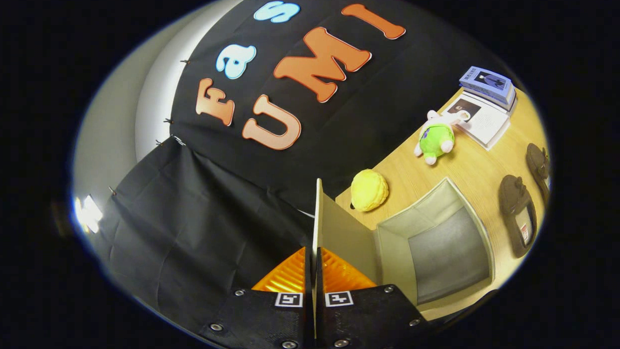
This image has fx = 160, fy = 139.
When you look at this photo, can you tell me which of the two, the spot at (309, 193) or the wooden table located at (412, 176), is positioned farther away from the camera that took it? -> the spot at (309, 193)
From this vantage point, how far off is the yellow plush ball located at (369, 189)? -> about 539 mm
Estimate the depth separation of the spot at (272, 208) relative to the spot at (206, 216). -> about 229 mm
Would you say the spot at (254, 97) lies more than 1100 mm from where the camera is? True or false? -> false
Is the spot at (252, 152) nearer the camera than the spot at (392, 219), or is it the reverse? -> the spot at (392, 219)
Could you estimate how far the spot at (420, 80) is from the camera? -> about 484 mm
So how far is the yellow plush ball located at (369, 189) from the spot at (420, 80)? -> about 620 mm
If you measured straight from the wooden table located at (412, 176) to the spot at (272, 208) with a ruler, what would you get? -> about 765 mm
